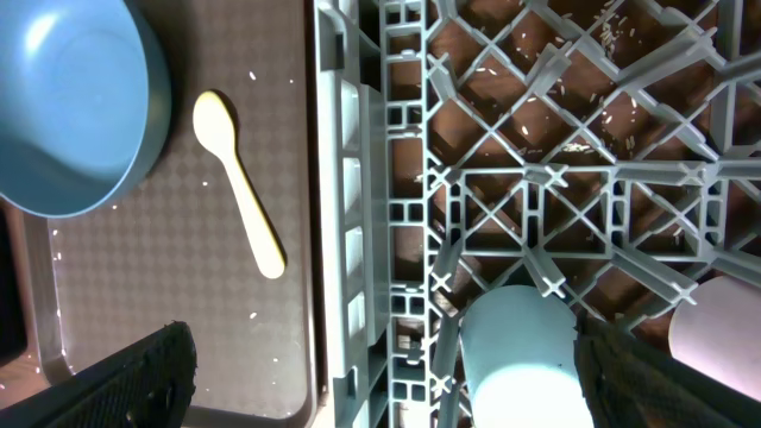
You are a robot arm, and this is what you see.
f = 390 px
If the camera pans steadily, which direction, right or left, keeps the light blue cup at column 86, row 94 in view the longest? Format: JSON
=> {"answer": "left"}
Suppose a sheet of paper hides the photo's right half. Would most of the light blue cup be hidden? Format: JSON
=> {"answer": "no"}
